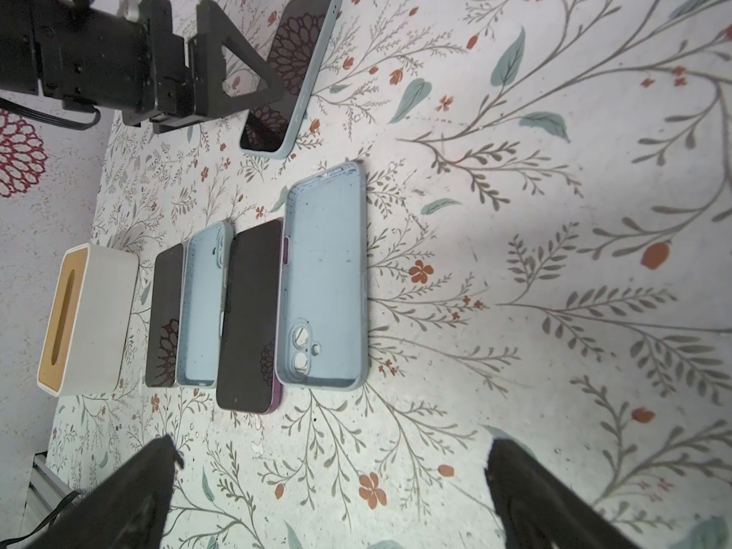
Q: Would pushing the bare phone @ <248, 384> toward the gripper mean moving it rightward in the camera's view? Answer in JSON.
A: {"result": "yes"}
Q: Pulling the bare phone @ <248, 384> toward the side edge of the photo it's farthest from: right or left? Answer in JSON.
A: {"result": "right"}
